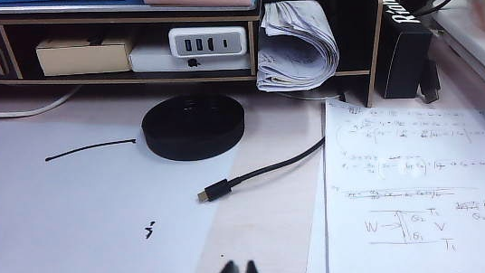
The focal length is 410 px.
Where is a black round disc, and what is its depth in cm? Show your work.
Pixel: (193, 126)
Endpoints: (141, 127), (243, 127)
Apparent size = 243 − 141 = 102 px
Actual size ≈ 9.9 cm
Depth = focal length × actual size ÷ apparent size = 410 × 9.9 ÷ 102 = 39.8 cm
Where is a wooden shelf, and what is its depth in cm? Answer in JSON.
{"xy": [169, 13], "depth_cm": 40.1}
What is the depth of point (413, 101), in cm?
46.7
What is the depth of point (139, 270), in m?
0.276
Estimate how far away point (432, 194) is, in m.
0.334
